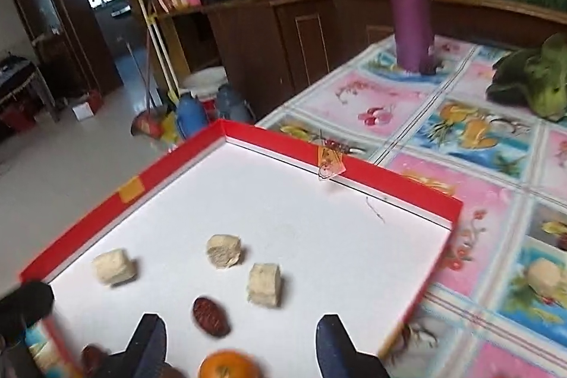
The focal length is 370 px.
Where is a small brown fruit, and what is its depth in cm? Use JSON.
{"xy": [210, 317], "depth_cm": 21.7}
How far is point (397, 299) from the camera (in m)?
0.210
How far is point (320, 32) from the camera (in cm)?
129.0
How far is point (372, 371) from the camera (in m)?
0.085
